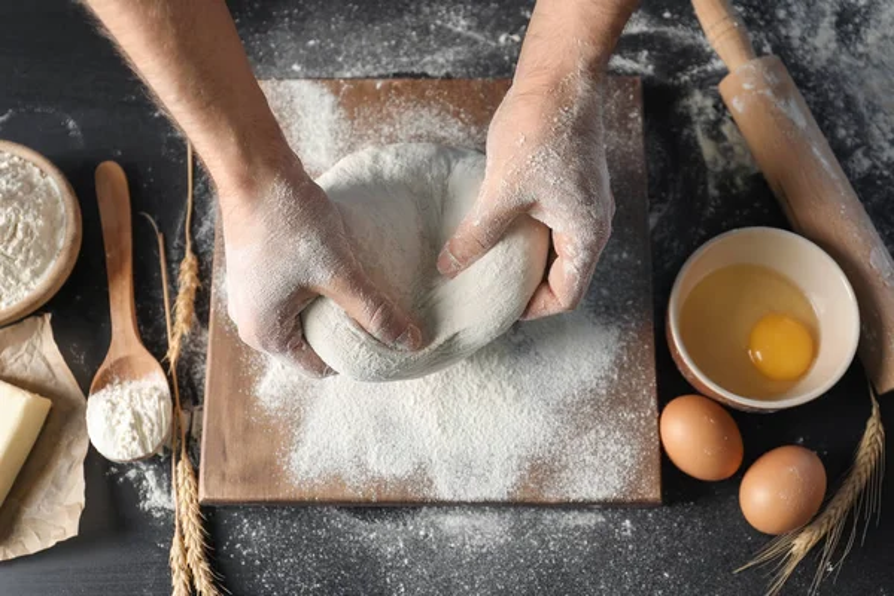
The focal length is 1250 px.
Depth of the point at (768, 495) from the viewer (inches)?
It's roughly 29.3 in from the lens.
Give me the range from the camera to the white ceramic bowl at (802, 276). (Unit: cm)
Depth: 77.2 cm.
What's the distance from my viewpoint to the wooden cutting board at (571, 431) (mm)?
It's about 765 mm away.
